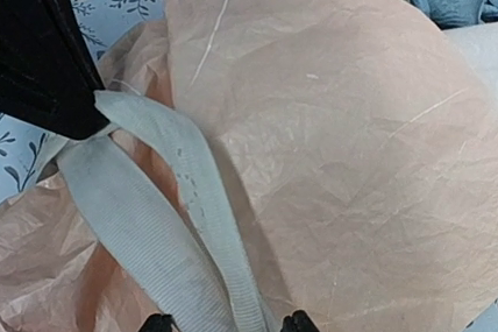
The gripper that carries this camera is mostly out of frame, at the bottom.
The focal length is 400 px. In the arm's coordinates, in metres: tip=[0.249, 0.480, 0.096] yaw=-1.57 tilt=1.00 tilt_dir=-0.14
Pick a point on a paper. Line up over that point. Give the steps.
Paper: pixel (395, 203)
Where the gripper would land: (227, 328)
Offset right in the picture ≈ 0.055 m
Offset up in the picture ≈ 0.035 m
Picture right, in the arm's axes = (cos(yaw), sin(yaw)) = (cos(-1.57), sin(-1.57)) = (0.001, -1.000)
Picture up, in the arm's axes = (-sin(yaw), cos(yaw)) = (1.000, 0.001)
Move = offset right × picture right + offset up × picture up = 0.055 × (0.001, -1.000) + 0.035 × (1.000, 0.001) = (0.035, -0.055) m
Goal = tip + move = (0.249, 0.480) + (0.035, -0.055) = (0.284, 0.425) m
Distance to move = √(0.035² + (-0.055)²) = 0.065 m
Lined up before the move (within 0.02 m)? 0.065 ≥ 0.02, so no
